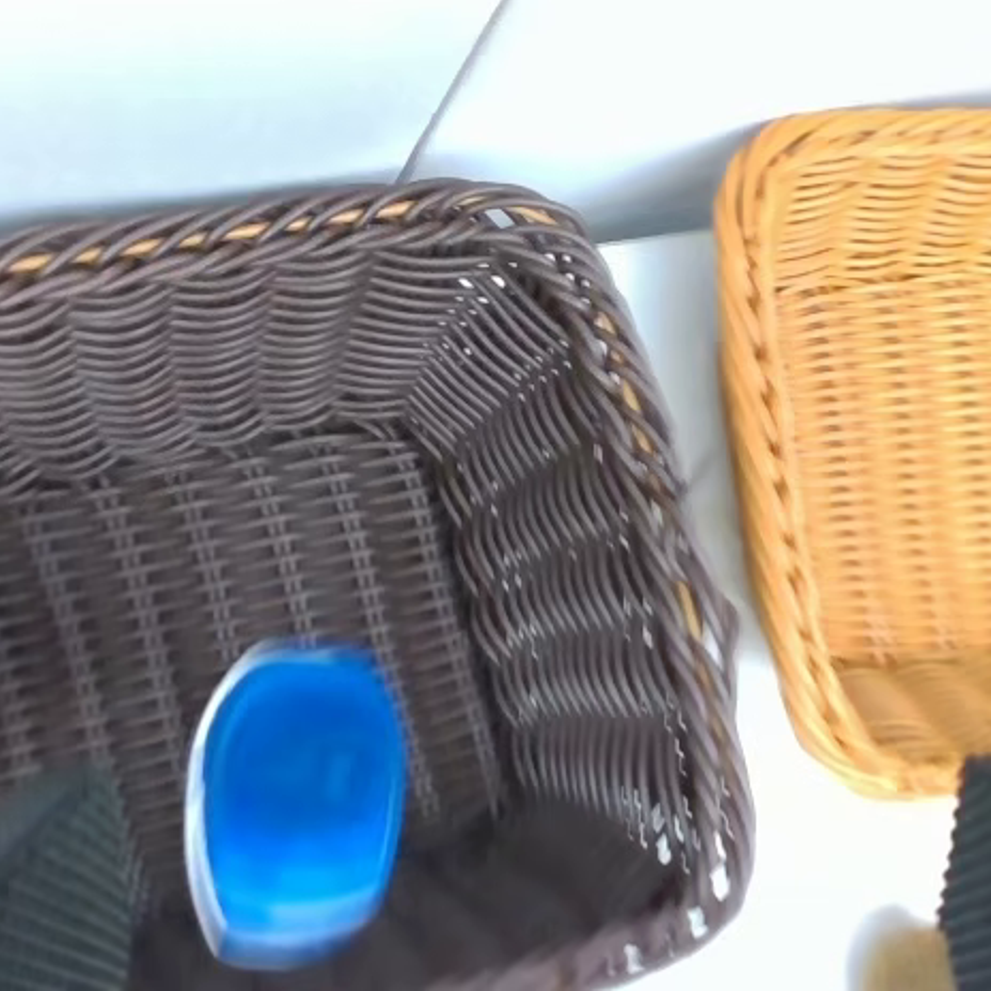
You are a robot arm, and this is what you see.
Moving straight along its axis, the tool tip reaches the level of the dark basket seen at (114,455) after 9 inches.
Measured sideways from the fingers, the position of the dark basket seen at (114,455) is 4 inches left.
